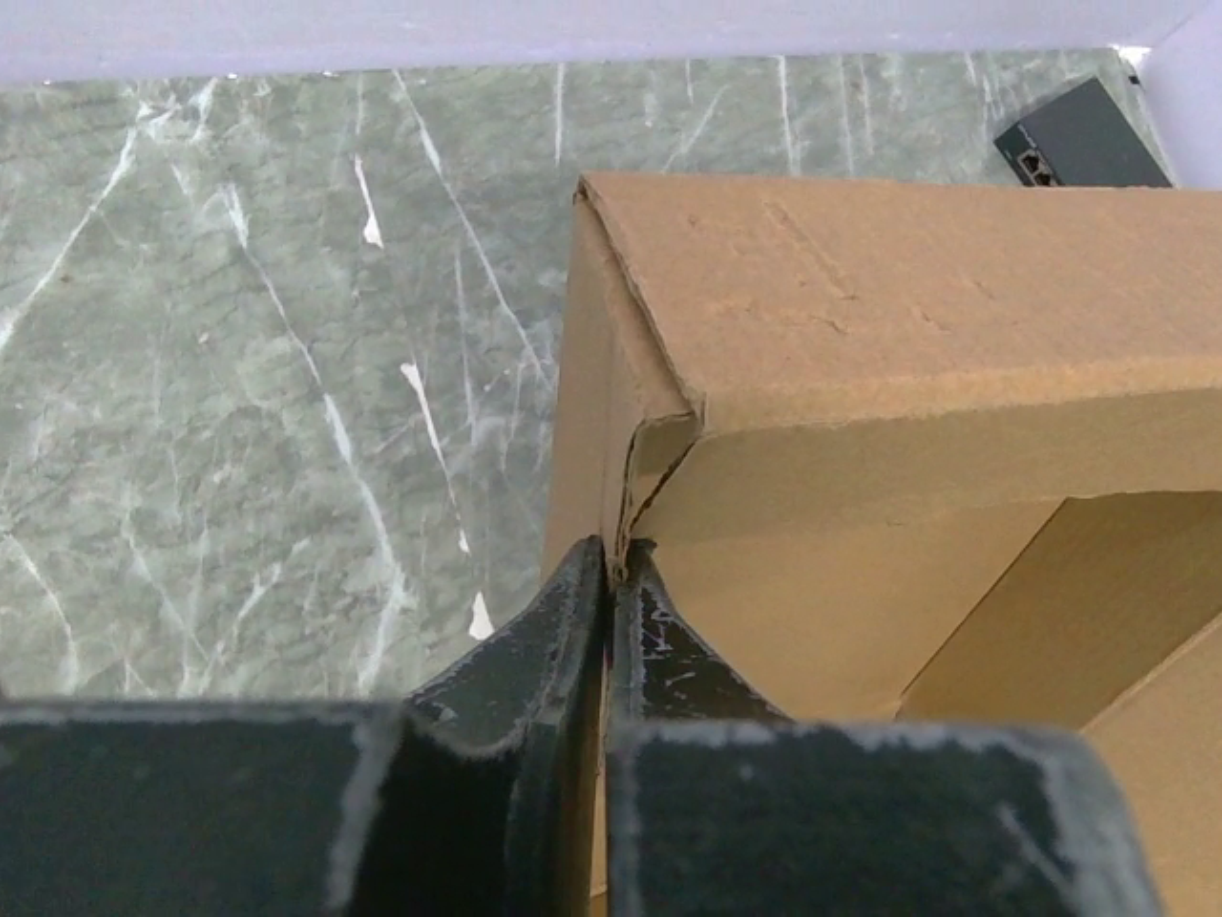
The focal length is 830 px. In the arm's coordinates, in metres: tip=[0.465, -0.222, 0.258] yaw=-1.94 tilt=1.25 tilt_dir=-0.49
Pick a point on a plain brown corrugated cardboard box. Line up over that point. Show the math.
Plain brown corrugated cardboard box: at (1014, 438)
Spot straight below the gripper: (617, 560)
Gap right in the image ≈ 0.048 m
Gap up in the image ≈ 0.013 m
Image right, in the arm's axes = (cos(yaw), sin(yaw)) = (cos(-1.94), sin(-1.94)) = (-0.361, -0.933)
Image up, in the arm's axes = (-sin(yaw), cos(yaw)) = (0.933, -0.361)
Move = gap right × image right + gap up × image up = 0.048 × (-0.361, -0.933) + 0.013 × (0.933, -0.361) = (-0.005, -0.049) m
Goal = tip + move = (0.465, -0.222) + (-0.005, -0.049) = (0.460, -0.271) m
Length of the move = √((-0.005)² + (-0.049)²) = 0.049 m
Lined up already (within 0.02 m)? 0.049 ≥ 0.02, so no
